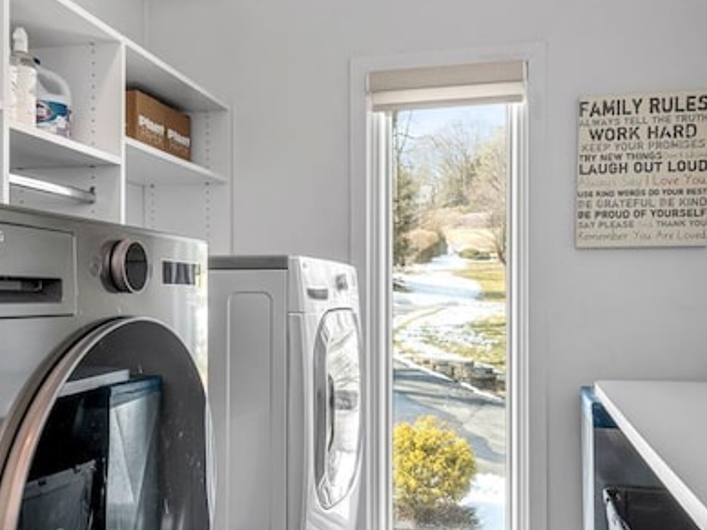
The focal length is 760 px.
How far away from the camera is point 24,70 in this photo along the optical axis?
1.83 meters

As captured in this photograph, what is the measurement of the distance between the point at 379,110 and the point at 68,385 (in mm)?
1978

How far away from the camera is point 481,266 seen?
2780 mm

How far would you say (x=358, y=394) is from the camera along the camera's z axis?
2.36 m

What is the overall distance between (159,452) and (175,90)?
1.67 meters

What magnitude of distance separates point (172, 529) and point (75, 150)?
1.06 meters

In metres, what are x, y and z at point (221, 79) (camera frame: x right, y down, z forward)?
(-0.51, -0.71, 2.95)

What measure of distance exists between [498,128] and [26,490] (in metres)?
2.22

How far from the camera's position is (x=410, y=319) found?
9.30 feet

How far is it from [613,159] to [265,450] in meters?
1.54

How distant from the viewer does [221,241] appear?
290 centimetres

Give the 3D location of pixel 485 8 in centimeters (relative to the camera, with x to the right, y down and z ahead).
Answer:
(46, -90, 273)

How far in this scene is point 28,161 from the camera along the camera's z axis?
2.13 meters

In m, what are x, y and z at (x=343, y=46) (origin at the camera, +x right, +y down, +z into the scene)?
(-0.04, -0.80, 2.84)

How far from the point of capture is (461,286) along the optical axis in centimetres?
279

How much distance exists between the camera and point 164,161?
249 centimetres

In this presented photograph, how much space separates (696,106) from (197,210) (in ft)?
5.89

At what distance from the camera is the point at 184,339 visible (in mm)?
1328
